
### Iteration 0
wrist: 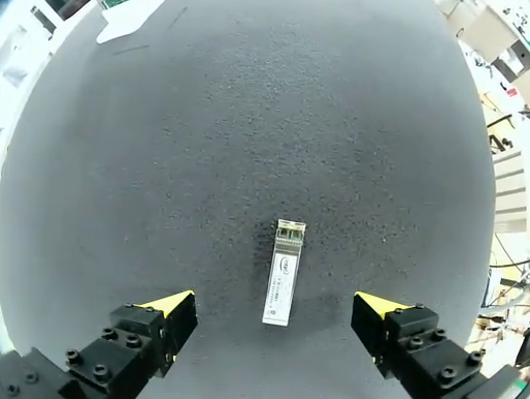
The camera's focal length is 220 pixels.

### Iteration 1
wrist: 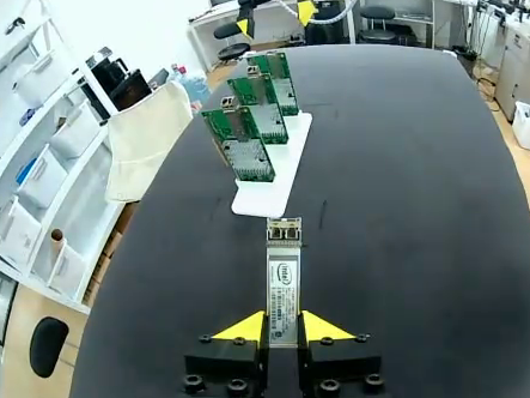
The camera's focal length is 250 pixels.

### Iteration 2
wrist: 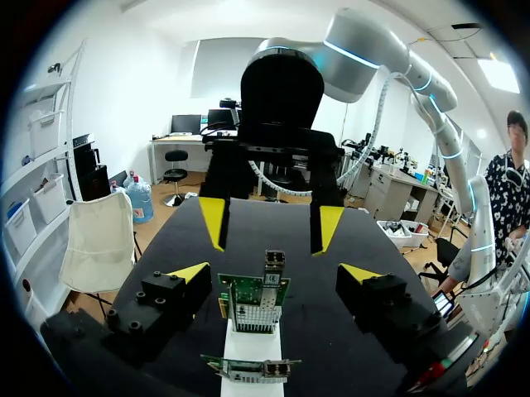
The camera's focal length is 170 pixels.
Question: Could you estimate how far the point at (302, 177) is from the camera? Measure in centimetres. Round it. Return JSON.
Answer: {"answer_cm": 274}

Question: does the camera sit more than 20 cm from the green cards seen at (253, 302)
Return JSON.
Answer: {"answer": false}

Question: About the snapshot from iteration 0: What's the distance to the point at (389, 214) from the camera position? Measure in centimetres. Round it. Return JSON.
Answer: {"answer_cm": 12}

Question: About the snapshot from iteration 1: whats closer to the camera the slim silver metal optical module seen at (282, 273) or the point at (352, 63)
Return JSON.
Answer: {"answer": "slim silver metal optical module seen at (282, 273)"}

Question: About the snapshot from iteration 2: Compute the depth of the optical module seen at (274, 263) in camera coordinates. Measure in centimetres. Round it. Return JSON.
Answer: {"answer_cm": 13}

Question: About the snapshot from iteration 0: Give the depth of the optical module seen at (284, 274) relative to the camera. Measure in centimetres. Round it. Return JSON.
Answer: {"answer_cm": 10}

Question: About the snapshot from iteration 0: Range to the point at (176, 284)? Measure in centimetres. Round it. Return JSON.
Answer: {"answer_cm": 11}

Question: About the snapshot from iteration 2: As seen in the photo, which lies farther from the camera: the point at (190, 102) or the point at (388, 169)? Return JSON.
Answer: {"answer": "point at (190, 102)"}

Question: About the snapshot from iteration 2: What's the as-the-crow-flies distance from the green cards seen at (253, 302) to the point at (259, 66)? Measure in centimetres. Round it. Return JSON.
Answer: {"answer_cm": 21}

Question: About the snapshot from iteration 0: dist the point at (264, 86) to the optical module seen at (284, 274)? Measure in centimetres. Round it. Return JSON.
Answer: {"answer_cm": 12}

